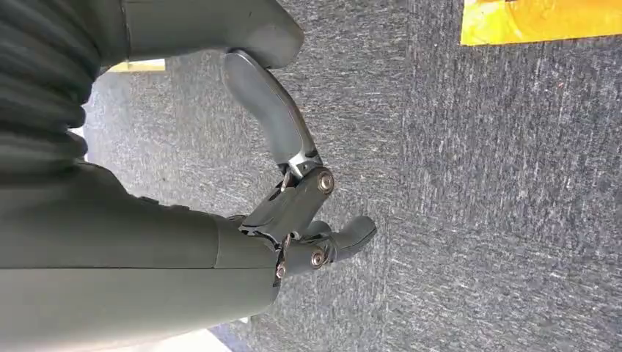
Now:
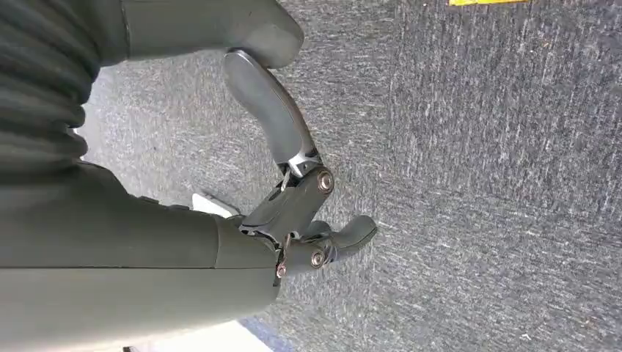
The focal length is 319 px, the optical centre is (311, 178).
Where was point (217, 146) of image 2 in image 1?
[226, 178]
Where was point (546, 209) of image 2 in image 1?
[570, 250]
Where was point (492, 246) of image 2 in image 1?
[514, 287]
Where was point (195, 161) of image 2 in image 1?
[203, 193]
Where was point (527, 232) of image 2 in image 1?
[551, 274]
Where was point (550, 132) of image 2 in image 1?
[570, 170]
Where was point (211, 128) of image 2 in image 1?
[221, 161]
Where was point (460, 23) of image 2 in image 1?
[472, 63]
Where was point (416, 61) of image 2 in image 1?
[428, 99]
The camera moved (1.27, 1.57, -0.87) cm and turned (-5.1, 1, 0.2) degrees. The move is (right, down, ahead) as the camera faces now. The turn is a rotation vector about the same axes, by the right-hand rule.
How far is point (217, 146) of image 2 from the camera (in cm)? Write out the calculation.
Match in image 1: (226, 178)
Lens distortion: small
Without the rotation = (226, 178) rotated by (5.1, -1, -0.2) degrees = (220, 150)
Shift in y = 150 - 146 = 4 px, too small to triangulate
Estimated depth: about 109.5 cm
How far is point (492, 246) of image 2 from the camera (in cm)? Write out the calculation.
Match in image 1: (514, 287)
Lens distortion: small
Without the rotation = (514, 287) rotated by (5.1, -1, -0.2) degrees = (502, 255)
Shift in x = 502 - 492 = 10 px
Pixels from centre = 502 - 311 = 191 px
Depth = (focal length * move right - pixels from centre * move ahead) / shift = (319 * 1.27 - 191 * (-0.87)) / 10 = (405.13 - (-166.17)) / 10 = 571.3 / 10 = 57.1 cm
